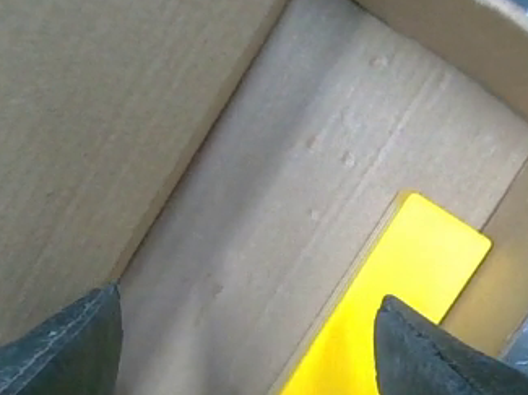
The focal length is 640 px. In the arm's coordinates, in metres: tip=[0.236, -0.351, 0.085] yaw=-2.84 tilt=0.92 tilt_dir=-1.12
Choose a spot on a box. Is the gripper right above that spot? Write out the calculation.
Box: at (5, 31)
Going straight down, the gripper lands at: (281, 296)
Gap right in the image ≈ -0.024 m
Gap up in the image ≈ 0.047 m
Image right, in the arm's axes = (cos(yaw), sin(yaw)) = (cos(-2.84), sin(-2.84)) = (-0.955, -0.297)
Image up, in the arm's axes = (-sin(yaw), cos(yaw)) = (0.297, -0.955)
Move = gap right · image right + gap up · image up = -0.024 · (-0.955, -0.297) + 0.047 · (0.297, -0.955) = (0.037, -0.038) m
Goal = tip + move = (0.236, -0.351) + (0.037, -0.038) = (0.273, -0.389) m
Distance to move = √(0.037² + (-0.038)²) = 0.053 m
Lined up (within 0.02 m)? 0.053 ≥ 0.02, so no
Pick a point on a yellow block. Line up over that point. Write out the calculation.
Yellow block: at (428, 254)
Going straight down, the gripper lands at: (281, 296)
Gap right in the image ≈ 0.044 m
Gap up in the image ≈ 0.014 m
Image right, in the arm's axes = (cos(yaw), sin(yaw)) = (cos(-2.84), sin(-2.84)) = (-0.955, -0.297)
Image up, in the arm's axes = (-sin(yaw), cos(yaw)) = (0.297, -0.955)
Move = gap right · image right + gap up · image up = 0.044 · (-0.955, -0.297) + 0.014 · (0.297, -0.955) = (-0.038, -0.026) m
Goal = tip + move = (0.236, -0.351) + (-0.038, -0.026) = (0.198, -0.377) m
Distance to move = √((-0.038)² + (-0.026)²) = 0.046 m
Lined up already (within 0.02 m)? 0.046 ≥ 0.02, so no
